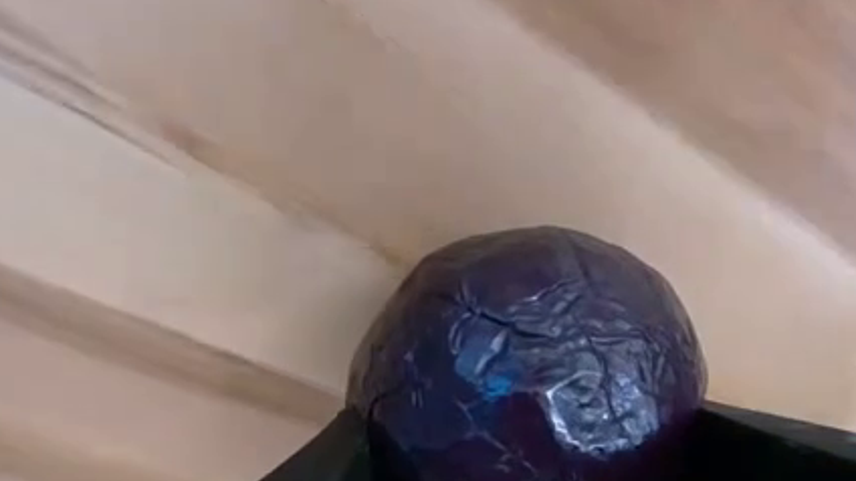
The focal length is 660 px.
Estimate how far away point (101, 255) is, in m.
0.12
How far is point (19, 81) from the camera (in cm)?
10.5
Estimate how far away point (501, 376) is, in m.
0.09
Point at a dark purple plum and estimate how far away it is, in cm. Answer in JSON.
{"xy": [525, 411], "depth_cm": 8.4}
